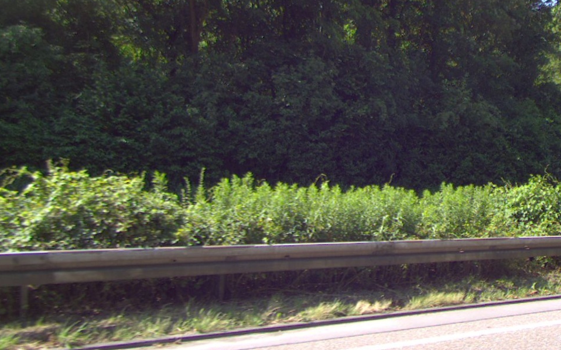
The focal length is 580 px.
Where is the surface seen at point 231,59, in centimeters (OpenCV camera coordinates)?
(-208, -488, 2591)

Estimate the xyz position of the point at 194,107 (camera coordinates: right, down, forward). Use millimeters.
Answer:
(-3427, -2622, 24165)

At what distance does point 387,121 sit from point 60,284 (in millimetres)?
22439

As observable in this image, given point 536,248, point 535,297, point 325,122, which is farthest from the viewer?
point 325,122

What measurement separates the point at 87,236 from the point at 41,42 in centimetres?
2098

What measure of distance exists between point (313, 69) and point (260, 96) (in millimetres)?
2681

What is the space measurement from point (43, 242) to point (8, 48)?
1783cm

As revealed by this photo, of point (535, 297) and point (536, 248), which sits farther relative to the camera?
point (536, 248)

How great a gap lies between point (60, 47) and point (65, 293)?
838 inches

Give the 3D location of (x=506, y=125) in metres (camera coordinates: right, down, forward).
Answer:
(12.59, -2.64, 30.93)

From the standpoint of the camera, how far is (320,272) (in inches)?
291

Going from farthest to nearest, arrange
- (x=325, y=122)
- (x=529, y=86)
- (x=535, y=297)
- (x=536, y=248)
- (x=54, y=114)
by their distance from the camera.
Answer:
(x=529, y=86) > (x=325, y=122) > (x=54, y=114) > (x=536, y=248) > (x=535, y=297)

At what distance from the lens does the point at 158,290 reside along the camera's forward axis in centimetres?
694

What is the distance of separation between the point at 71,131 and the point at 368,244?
1734 cm

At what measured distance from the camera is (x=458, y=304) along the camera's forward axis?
23.0 ft

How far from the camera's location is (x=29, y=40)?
23.4m

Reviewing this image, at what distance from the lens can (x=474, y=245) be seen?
8.02 metres

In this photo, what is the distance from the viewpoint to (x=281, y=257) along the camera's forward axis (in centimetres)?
672

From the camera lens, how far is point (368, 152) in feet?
89.0

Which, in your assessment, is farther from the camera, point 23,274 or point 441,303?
point 441,303

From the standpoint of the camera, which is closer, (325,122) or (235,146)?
(235,146)

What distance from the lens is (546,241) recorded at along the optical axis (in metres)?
8.65

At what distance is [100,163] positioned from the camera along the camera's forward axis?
22.2 metres
